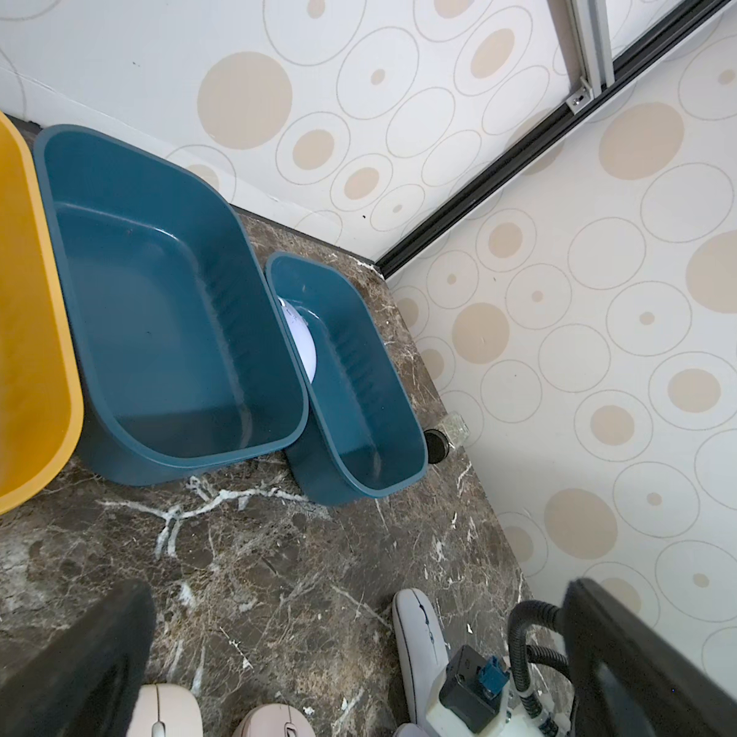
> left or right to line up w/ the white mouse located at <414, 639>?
Easy: right.
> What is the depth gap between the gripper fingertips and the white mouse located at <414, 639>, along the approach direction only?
Roughly 163 mm ahead of the tips.
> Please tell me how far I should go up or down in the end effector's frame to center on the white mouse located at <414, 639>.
You'd move 279 mm down.
